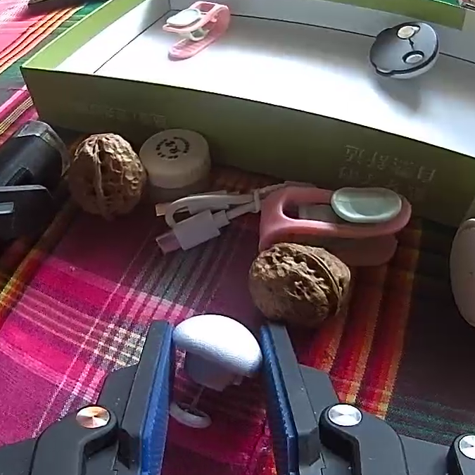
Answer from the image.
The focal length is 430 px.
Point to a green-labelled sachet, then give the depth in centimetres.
Green-labelled sachet not visible.

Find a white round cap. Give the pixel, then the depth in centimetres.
(177, 165), 15.5 cm

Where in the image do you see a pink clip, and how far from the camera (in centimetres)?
(198, 28), 24.2 cm

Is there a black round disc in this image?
Yes.

